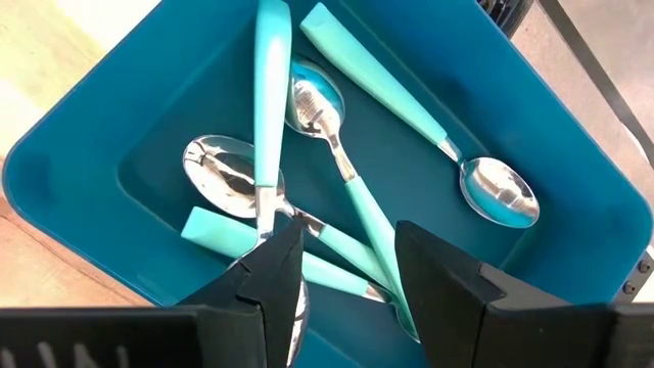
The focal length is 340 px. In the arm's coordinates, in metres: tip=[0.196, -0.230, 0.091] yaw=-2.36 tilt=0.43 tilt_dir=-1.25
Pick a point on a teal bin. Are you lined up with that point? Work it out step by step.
Teal bin: pixel (71, 133)
Going straight down, the gripper lands at: (313, 217)
Error right in the image ≈ -0.104 m
Error up in the image ≈ 0.038 m
Image right, in the arm's axes = (cos(yaw), sin(yaw)) = (cos(-2.36), sin(-2.36)) = (-0.710, -0.704)
Image up, in the arm's axes = (-sin(yaw), cos(yaw)) = (0.704, -0.710)
Move = error right · image right + error up · image up = -0.104 · (-0.710, -0.704) + 0.038 · (0.704, -0.710) = (0.101, 0.046) m
Goal = tip + move = (0.196, -0.230) + (0.101, 0.046) = (0.297, -0.184) m
Distance to move = √(0.101² + 0.046²) = 0.111 m
Lined up (within 0.02 m)? 0.111 ≥ 0.02, so no
